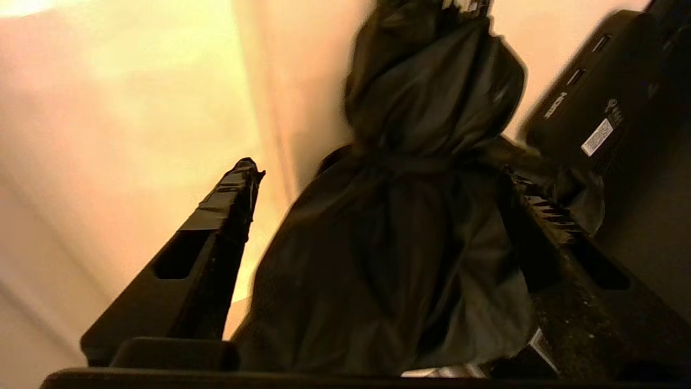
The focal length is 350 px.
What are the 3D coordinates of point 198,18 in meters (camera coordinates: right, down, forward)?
(-0.100, -0.119, 0.231)

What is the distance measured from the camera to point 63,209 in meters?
0.280

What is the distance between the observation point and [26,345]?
267mm

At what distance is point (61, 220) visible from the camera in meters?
0.285

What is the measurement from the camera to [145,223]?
1.026ft

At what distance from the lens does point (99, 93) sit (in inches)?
9.59

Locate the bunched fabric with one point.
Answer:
(432, 108)

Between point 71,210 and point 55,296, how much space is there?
0.074 meters

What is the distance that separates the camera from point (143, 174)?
0.944ft

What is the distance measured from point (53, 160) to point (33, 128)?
0.026 m

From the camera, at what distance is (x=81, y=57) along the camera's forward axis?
9.02 inches

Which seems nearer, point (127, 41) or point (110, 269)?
point (127, 41)

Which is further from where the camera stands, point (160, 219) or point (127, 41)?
point (160, 219)

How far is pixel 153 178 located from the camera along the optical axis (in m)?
0.292

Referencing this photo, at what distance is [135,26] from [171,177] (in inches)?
4.68

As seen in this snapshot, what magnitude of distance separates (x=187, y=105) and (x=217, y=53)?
0.157ft

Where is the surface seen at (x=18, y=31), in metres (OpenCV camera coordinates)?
(-0.205, -0.103, 0.215)
